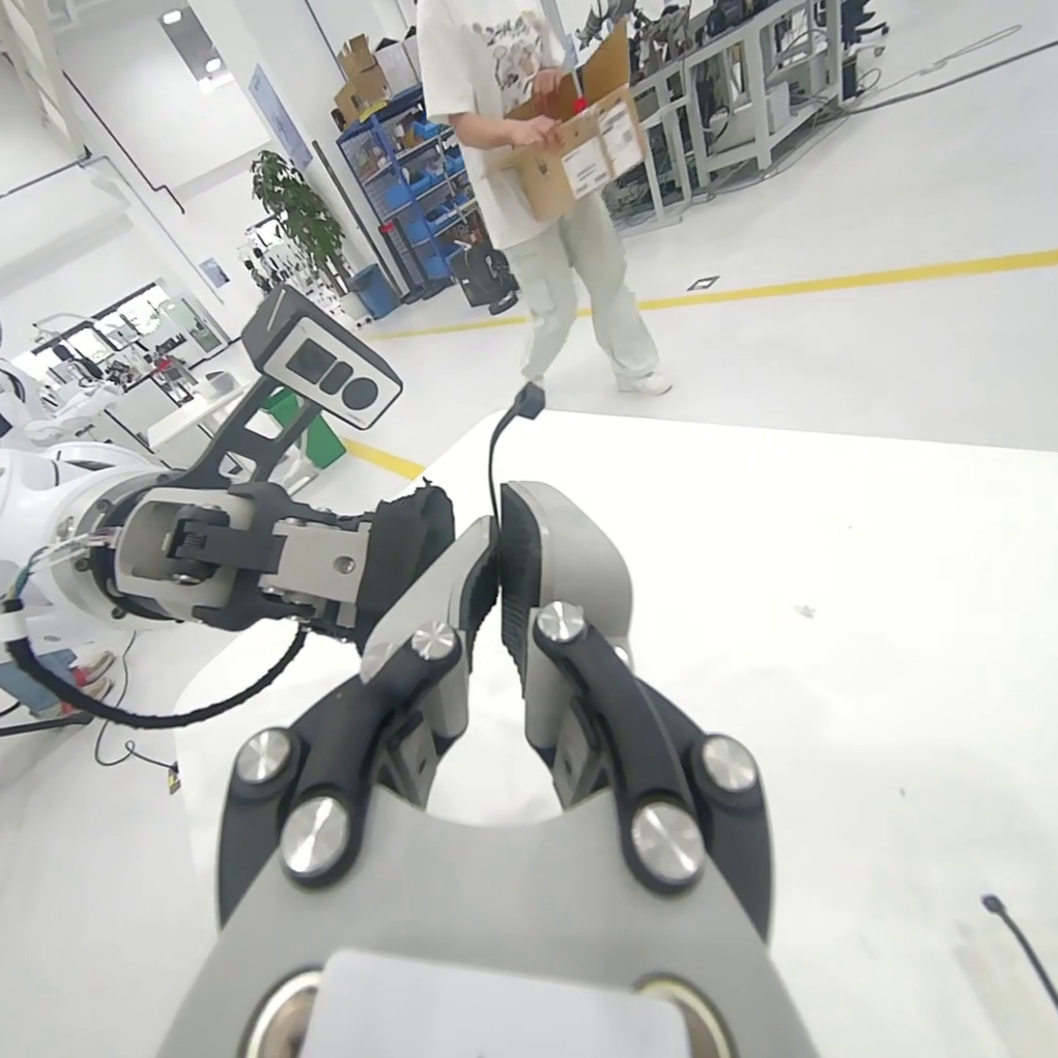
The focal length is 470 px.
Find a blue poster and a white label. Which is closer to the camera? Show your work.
Blue poster: at (260, 89), depth ~ 407.3 cm
White label: at (394, 1024), depth ~ 4.4 cm
Depths: 4.4 < 407.3
Closer to the camera: white label
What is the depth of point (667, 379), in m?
1.85
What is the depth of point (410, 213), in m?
4.50
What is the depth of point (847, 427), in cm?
128.1
